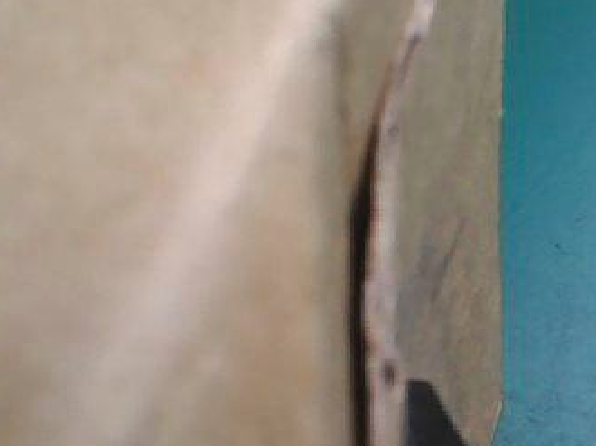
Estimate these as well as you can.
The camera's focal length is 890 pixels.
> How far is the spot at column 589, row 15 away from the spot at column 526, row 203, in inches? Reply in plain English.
Straight-line distance, the spot at column 589, row 15 to the spot at column 526, row 203: 3.1 in.
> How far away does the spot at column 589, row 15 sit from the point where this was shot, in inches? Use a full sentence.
Seen from the camera, the spot at column 589, row 15 lies at a depth of 11.8 in.
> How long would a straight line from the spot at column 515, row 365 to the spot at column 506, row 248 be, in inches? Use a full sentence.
Measured point to point, the spot at column 515, row 365 and the spot at column 506, row 248 are 1.4 in apart.
